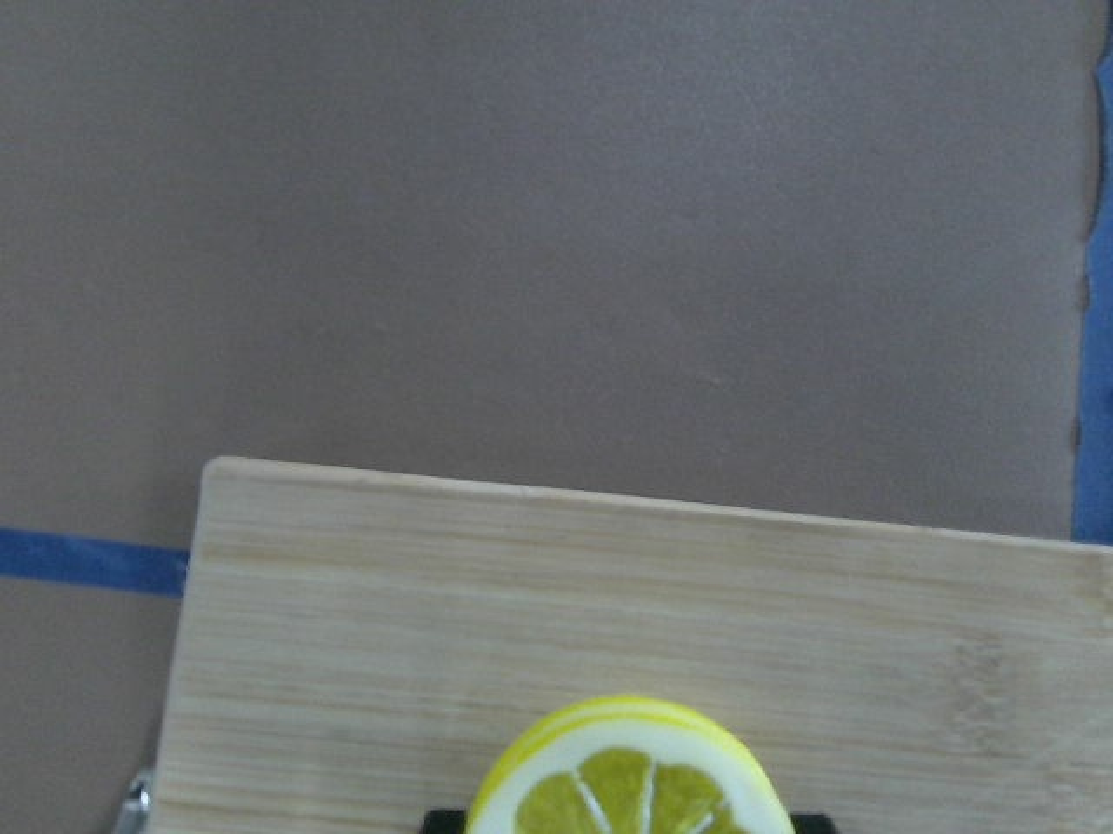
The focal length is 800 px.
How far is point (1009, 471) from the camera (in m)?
0.182
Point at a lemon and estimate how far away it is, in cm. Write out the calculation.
Pixel: (623, 763)
Endpoints: (494, 764), (759, 764)
Size in the image = 759 - 494 = 265 px
Real size ≈ 4.2 cm
Depth = focal length × real size / size in the image = 800 × 4.2 / 265 = 12.7 cm
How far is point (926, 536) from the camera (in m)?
0.159
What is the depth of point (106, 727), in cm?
17.1
